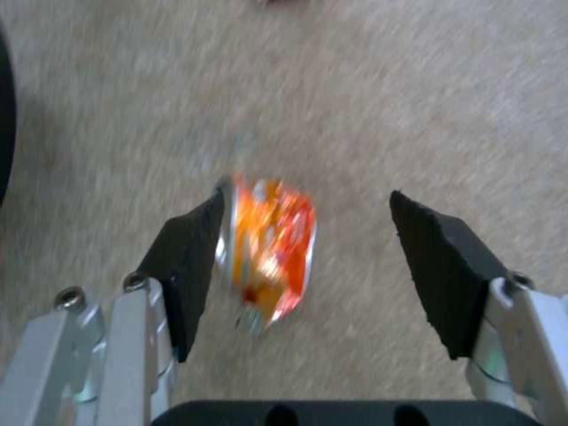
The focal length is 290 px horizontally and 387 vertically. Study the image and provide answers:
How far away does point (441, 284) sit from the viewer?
0.10 meters

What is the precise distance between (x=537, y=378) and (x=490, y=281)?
0.84 inches

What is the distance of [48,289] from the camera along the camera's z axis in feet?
0.78

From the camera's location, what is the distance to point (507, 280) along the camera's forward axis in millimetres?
80

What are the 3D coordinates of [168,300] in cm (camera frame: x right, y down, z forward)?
(-3.3, 1.9, 8.3)

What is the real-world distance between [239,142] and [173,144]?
66 mm

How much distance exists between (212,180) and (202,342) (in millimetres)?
111

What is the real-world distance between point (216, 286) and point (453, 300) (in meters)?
0.20

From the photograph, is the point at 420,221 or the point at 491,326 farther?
the point at 420,221

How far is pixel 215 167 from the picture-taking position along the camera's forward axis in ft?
0.92

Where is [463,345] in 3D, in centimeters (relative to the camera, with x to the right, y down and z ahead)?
(5.6, 3.1, 8.8)

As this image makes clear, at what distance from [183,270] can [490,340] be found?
0.09 metres

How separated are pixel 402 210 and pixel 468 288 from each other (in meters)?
0.04

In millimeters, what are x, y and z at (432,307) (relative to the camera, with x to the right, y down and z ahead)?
(54, 26, 105)

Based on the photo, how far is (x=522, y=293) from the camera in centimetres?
7.3

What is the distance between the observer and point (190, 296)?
9.3 centimetres

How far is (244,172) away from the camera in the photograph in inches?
11.07

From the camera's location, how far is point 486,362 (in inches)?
3.29

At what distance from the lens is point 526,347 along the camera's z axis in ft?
0.23
